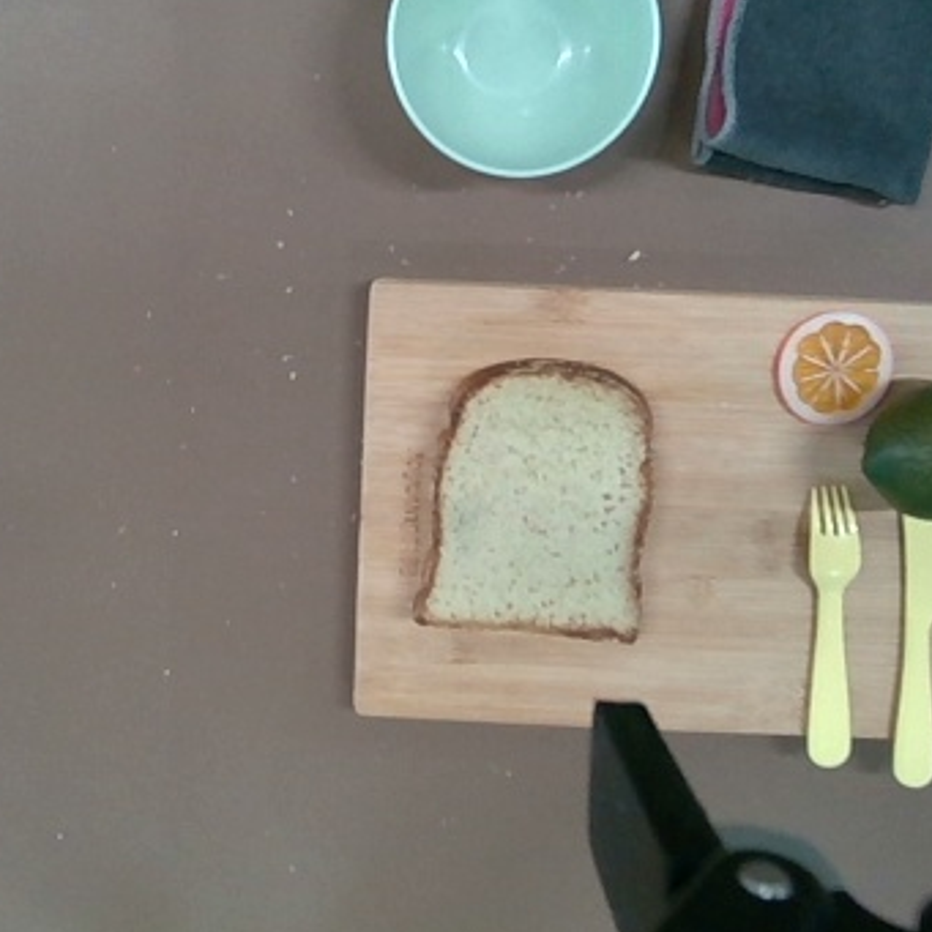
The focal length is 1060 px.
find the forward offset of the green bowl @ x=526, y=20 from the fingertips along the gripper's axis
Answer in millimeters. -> 353
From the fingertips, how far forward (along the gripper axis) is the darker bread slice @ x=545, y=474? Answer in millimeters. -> 370
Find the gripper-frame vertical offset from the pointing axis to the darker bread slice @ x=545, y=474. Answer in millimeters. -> down: 51
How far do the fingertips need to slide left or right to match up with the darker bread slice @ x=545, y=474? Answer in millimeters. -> right: 109
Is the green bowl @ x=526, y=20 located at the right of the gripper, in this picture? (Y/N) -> Y.
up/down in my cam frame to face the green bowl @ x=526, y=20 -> up
